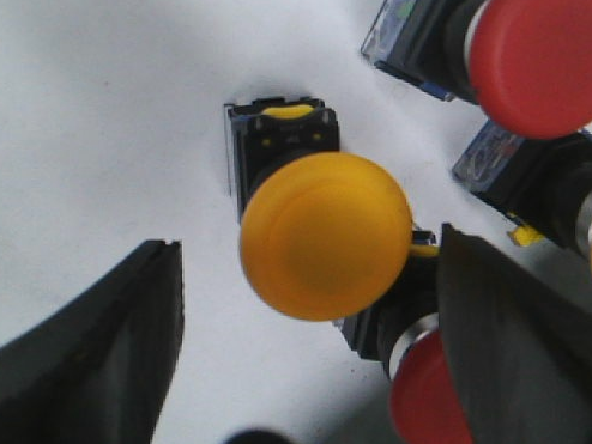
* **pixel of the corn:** No corn in view.
